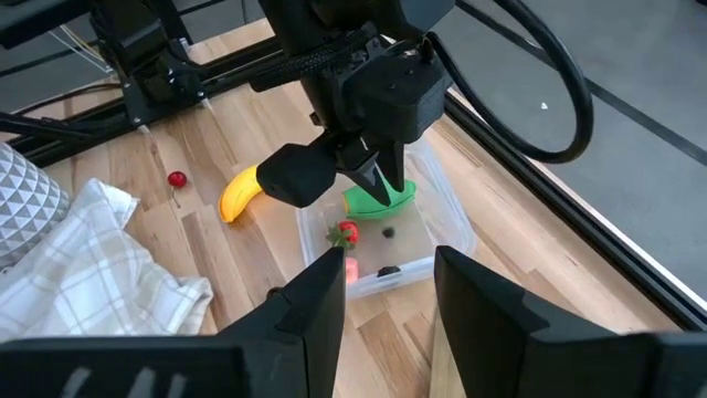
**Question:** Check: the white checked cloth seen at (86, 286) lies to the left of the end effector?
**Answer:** Yes.

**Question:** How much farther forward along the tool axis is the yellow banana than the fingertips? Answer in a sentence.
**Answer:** It's 13.6 inches.

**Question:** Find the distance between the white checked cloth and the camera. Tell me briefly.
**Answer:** About 14.1 inches.

